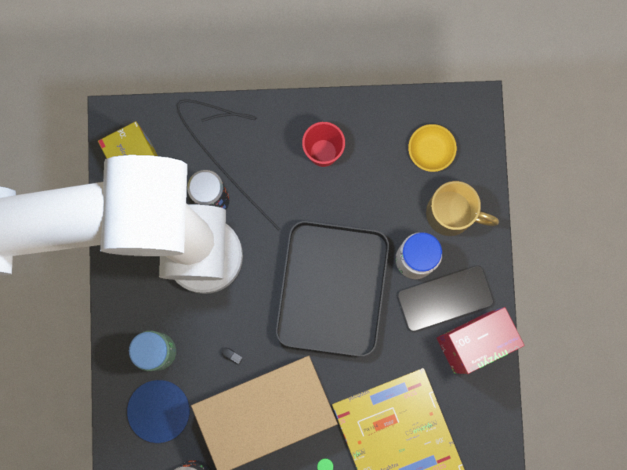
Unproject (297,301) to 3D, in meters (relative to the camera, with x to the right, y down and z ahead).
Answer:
(-0.026, 0.107, 1.726)

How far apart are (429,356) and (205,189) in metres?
0.443

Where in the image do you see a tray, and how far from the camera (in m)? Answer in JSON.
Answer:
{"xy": [332, 288], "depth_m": 1.728}

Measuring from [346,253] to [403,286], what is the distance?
0.104 metres

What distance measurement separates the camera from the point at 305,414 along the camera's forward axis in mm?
1615

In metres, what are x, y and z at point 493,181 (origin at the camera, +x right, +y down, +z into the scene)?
(0.290, -0.087, 1.752)

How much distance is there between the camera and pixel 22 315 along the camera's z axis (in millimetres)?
2618

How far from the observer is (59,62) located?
2693 mm

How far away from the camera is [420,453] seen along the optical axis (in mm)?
1686

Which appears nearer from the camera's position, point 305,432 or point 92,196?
point 92,196

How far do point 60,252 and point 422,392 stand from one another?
1.240 meters

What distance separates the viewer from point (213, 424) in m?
1.614

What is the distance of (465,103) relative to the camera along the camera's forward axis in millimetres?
1767

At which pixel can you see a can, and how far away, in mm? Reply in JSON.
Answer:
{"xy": [208, 189], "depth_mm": 1615}

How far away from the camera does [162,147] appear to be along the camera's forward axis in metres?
1.759

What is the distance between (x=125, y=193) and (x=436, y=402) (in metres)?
0.730

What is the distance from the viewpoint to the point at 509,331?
156.2 centimetres

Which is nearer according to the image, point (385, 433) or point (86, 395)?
point (385, 433)

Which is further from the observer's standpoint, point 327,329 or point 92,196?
point 327,329
